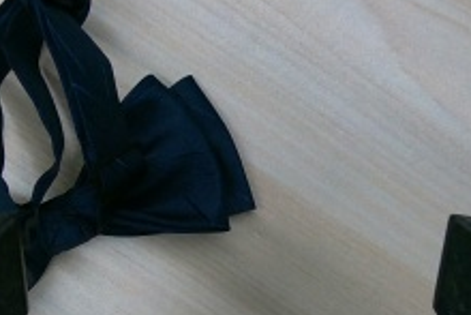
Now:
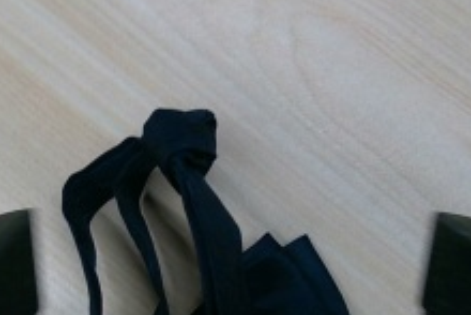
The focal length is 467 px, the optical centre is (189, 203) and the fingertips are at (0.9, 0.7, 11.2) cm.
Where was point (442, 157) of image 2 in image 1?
out of view
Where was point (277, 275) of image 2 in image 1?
[160, 111]
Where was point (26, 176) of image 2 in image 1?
out of view
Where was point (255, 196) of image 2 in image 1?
[144, 47]
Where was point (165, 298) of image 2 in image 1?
[63, 143]
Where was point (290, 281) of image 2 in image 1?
[173, 116]
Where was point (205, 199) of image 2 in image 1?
[70, 32]
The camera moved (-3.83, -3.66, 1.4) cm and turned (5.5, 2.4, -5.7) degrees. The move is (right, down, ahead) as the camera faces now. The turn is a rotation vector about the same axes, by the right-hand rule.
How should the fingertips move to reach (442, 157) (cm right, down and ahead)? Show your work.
Same point in image 1: out of view, so can't triangulate
Depth: about 14.7 cm
Right of the camera = (x - centre x) * depth / focal length = (442 - 189) * 14.7 / 467 = 8.0 cm
Down from the camera = (y - centre y) * depth / focal length = (157 - 203) * 14.7 / 467 = -1.4 cm
From the fingertips = (right, down, depth) - fingertips = (8.0, -1.4, 14.7) - (0.9, 0.7, 11.2) = (7.1, -2.1, 3.5) cm
Between the fingers? no
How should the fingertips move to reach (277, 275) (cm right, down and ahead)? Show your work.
Same point in image 1: (160, 111)
Lens distortion: small
With the camera's turn undone = (160, 111) rotated by (-5.5, -2.4, 5.7) degrees = (148, 153)
Disparity in x = 148 - 277 = -129 px
Pixels from centre = 148 - 189 = -41 px
Depth = (focal length * move right - pixels from centre * move ahead) / disparity = (467 * (-3.83) - (-41) * 1.4) / (-129) = (-1788.61 - (-57.4)) / (-129) = -1731.21 / (-129) = 13.4 cm
Right of the camera = (x - centre x) * depth / focal length = (277 - 189) * 13.4 / 467 = 2.5 cm
Down from the camera = (y - centre y) * depth / focal length = (275 - 203) * 13.4 / 467 = 2.1 cm
From the fingertips = (right, down, depth) - fingertips = (2.5, 2.1, 13.4) - (0.9, 0.7, 11.2) = (1.6, 1.4, 2.2) cm
Between the fingers? no
